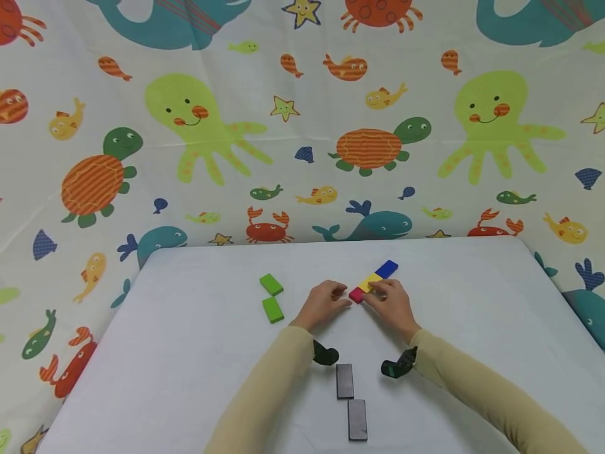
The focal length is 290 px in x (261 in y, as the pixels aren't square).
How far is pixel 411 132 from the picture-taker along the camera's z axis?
629mm

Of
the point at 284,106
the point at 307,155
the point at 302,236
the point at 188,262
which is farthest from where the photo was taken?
the point at 302,236

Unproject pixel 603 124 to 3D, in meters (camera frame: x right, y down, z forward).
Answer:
(0.550, -0.208, 0.493)

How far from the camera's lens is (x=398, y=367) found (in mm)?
487

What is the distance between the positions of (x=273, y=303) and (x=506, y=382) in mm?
458

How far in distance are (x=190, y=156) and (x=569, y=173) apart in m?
0.828

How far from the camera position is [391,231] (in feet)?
2.752

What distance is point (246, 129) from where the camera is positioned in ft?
2.207

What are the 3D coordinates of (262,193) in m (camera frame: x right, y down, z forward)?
(-0.102, -0.097, 0.782)

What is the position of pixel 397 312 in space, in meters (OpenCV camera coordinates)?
(0.185, 0.184, 0.558)

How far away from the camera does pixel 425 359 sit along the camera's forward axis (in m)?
0.463

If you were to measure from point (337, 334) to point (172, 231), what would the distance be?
0.537 metres

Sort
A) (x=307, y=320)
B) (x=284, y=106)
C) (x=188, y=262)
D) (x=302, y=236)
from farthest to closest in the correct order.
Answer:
(x=302, y=236), (x=188, y=262), (x=284, y=106), (x=307, y=320)

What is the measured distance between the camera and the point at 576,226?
0.575 metres

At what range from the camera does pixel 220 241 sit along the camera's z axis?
34.81 inches

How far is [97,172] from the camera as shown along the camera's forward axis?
0.634 meters

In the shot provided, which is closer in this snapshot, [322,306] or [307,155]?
[322,306]

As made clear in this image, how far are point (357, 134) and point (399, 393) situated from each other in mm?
583

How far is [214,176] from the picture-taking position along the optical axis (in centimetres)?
74.6

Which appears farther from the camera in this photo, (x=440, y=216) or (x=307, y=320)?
(x=440, y=216)

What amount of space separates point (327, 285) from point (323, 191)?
28.4cm

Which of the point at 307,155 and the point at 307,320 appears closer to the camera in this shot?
the point at 307,320

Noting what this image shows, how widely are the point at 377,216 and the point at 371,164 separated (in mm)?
180
